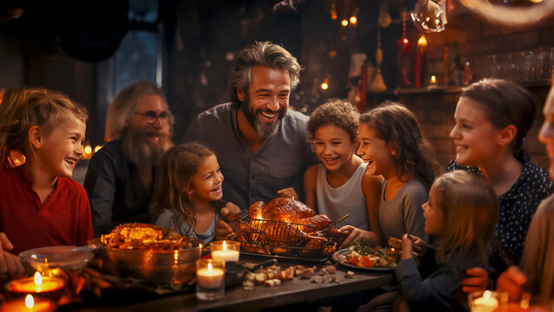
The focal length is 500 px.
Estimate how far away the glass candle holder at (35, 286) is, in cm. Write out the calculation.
Endpoints: (5, 284), (65, 288)
Real size ≈ 21.9 cm
Size in the image = √((65 − 5)² + (288 − 284)²) = 60 px
Depth = focal length × real size / size in the image = 500 × 21.9 / 60 = 182.5 cm
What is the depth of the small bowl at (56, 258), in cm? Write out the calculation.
Endpoints: (19, 257), (93, 256)
Real size ≈ 31.1 cm
Size in the image = √((93 − 19)² + (257 − 256)²) = 74 px
Depth = focal length × real size / size in the image = 500 × 31.1 / 74 = 210.1 cm
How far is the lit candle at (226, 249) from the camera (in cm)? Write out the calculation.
Endpoints: (209, 250), (240, 250)
Real size ≈ 14.0 cm
Size in the image = 240 − 209 = 31 px
Depth = focal length × real size / size in the image = 500 × 14.0 / 31 = 225.8 cm
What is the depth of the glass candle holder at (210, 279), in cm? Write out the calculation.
Endpoints: (210, 258), (210, 300)
Real size ≈ 16.4 cm
Size in the image = 300 − 258 = 42 px
Depth = focal length × real size / size in the image = 500 × 16.4 / 42 = 195.2 cm
